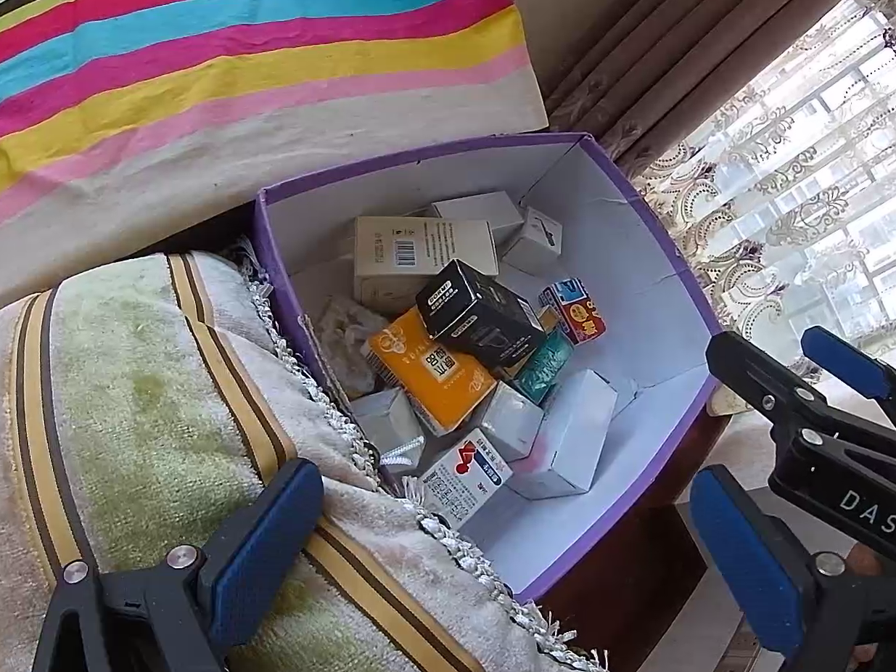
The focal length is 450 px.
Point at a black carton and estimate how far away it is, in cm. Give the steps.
Position in the image: (470, 313)
Edges: (460, 350), (501, 284)
Apparent size = √((501 − 460)² + (350 − 284)²) = 78 px
Real size ≈ 4.8 cm
Distance = focal length × real size ÷ apparent size = 450 × 4.8 ÷ 78 = 27.7 cm
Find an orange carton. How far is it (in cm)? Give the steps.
Position in the image: (446, 384)
Edges: (389, 326), (470, 412)
Apparent size = √((470 − 389)² + (412 − 326)²) = 118 px
Real size ≈ 7.1 cm
Distance = focal length × real size ÷ apparent size = 450 × 7.1 ÷ 118 = 27.1 cm
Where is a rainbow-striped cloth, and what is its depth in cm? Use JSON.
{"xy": [337, 31], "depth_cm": 26.6}
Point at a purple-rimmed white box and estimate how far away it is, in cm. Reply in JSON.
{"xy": [659, 319], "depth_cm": 39.4}
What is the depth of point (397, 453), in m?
0.261
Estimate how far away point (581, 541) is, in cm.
21.6
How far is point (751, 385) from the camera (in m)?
0.132
